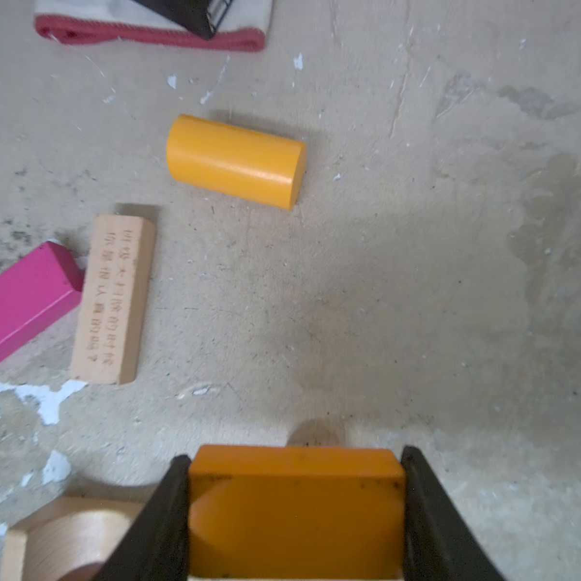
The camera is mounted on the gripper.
<question>To nest the plain bar at 113,299 onto the orange block at 296,507, which horizontal direction must the plain bar at 113,299 move as the camera sees it: right or left?</question>
<answer>Right</answer>
<question>Should someone behind the camera, looking the same way, grab the plain bar at 113,299 with their left or right hand to avoid reaching across their body?</question>
<answer>Left</answer>
<question>If the magenta bar at 15,304 swapped spots with whatever lies at the centre of the frame, would the centre item head right or left?</question>
<answer>Left</answer>
<question>If y increases upward from the bottom of the image, is the y of the orange cylinder at 236,161 minus the y of the plain bar at 113,299 positive or negative?</question>
<answer>Positive</answer>
<question>From the camera's view, to catch the magenta bar at 15,304 before it topples sideways into the orange cylinder at 236,161, put the support on its left or right side?</question>
<answer>Right</answer>
<question>Making a collage where they overlap and the real depth order is kept, which of the orange block at 296,507 or the plain bar at 113,299 goes behind?</question>
<answer>The plain bar</answer>
